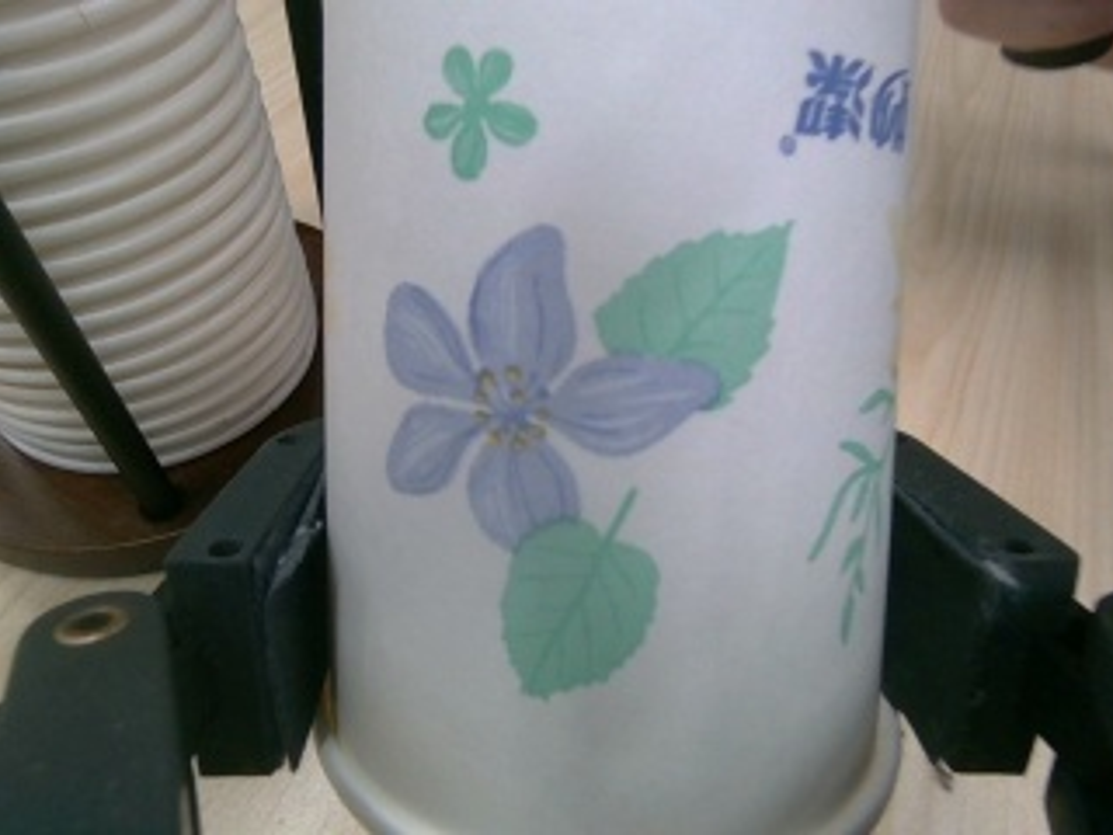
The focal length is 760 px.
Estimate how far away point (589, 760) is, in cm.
5.2
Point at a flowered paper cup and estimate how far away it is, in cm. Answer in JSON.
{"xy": [617, 168], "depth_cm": 4.7}
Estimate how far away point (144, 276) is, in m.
0.121
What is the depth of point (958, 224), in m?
0.235
